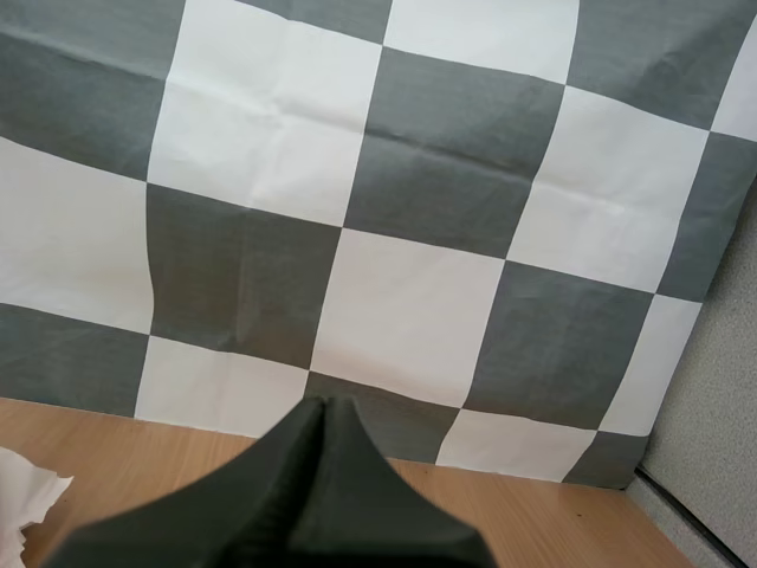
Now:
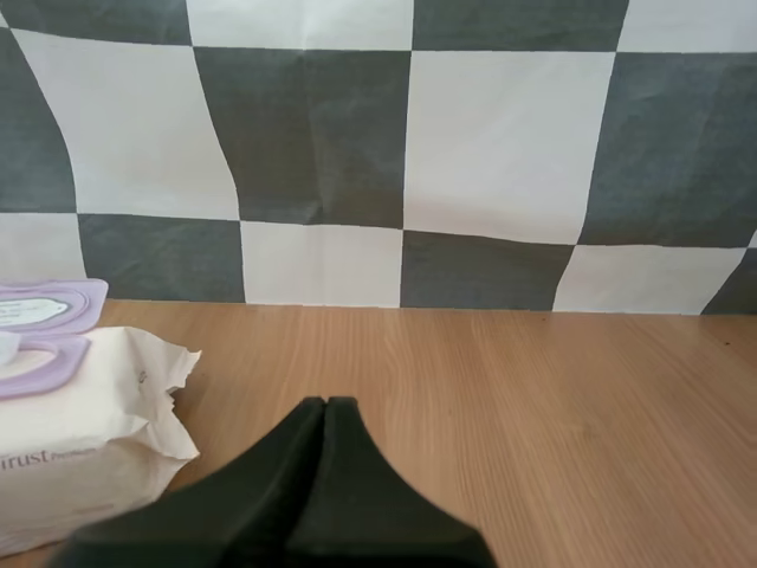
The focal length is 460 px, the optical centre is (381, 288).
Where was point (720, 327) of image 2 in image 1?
[576, 497]
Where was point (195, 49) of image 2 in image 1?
[149, 185]
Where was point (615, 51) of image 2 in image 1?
[505, 259]
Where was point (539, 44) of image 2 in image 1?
[447, 243]
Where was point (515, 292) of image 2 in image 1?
[403, 443]
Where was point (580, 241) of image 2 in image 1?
[464, 406]
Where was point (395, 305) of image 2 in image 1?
hidden
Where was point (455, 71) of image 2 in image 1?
[376, 250]
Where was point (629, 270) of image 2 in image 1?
[504, 436]
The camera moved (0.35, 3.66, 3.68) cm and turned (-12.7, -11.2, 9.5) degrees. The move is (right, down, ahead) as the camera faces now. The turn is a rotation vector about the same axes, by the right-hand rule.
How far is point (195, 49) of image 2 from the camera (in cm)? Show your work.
Match in image 1: (149, 185)
Lens distortion: small
Corrected for the turn = (149, 185) rotated by (12.7, 11.2, -9.5) degrees = (220, 117)
Disparity in y = 117 − 49 = 68 px
Pixels from centre = 117 − 288 = -171 px
Depth = (focal length × move down − pixels from centre × move ahead) / disparity = (460 × 3.66 − (-171) × 3.68) / 68 = (1683.6 − (-629.28)) / 68 = 2312.88 / 68 = 34.0 cm
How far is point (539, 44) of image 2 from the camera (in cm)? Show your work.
Match in image 1: (447, 243)
Lens distortion: small
Corrected for the turn = (447, 243) rotated by (12.7, 11.2, -9.5) degrees = (530, 112)
Disparity in y = 112 − 44 = 68 px
Pixels from centre = 112 − 288 = -176 px
Depth = (focal length × move down − pixels from centre × move ahead) / disparity = (460 × 3.66 − (-176) × 3.68) / 68 = (1683.6 − (-647.68)) / 68 = 2331.28 / 68 = 34.3 cm
